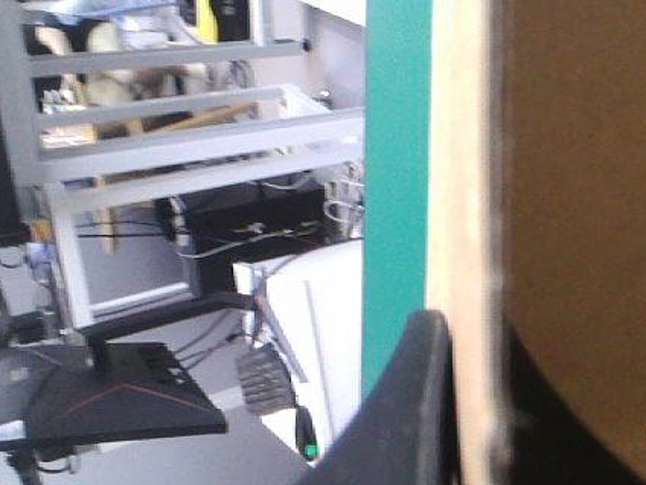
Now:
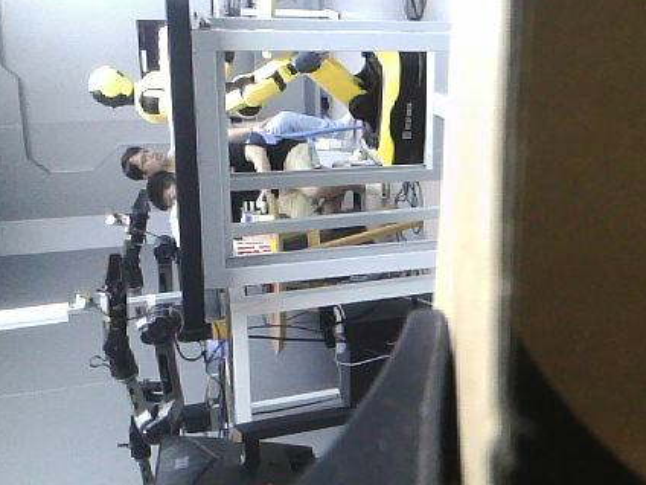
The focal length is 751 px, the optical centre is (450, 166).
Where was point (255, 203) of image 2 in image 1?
[60, 92]
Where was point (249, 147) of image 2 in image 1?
[43, 29]
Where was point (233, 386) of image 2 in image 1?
[66, 289]
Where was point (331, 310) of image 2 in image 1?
[167, 201]
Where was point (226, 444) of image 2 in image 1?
[67, 350]
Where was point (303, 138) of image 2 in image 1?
[107, 17]
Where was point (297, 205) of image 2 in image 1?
[111, 92]
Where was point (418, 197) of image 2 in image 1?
[248, 77]
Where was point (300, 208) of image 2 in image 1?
[115, 95]
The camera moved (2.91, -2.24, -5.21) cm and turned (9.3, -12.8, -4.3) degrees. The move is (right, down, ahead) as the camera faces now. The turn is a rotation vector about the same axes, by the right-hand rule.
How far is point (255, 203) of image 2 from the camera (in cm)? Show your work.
Same point in image 1: (60, 92)
Lens distortion: small
Without the rotation = (60, 92) rotated by (-9.3, 12.8, 4.3) degrees = (257, 195)
Parallax in y = 195 - 203 = -8 px, too small to triangulate
Estimated depth: about 258.1 cm
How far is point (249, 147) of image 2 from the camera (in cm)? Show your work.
Same point in image 1: (43, 29)
Lens distortion: small
Without the rotation = (43, 29) rotated by (-9.3, 12.8, 4.3) degrees = (250, 138)
Parallax in y = 138 - 147 = -9 px, too small to triangulate
Estimated depth: about 293.4 cm
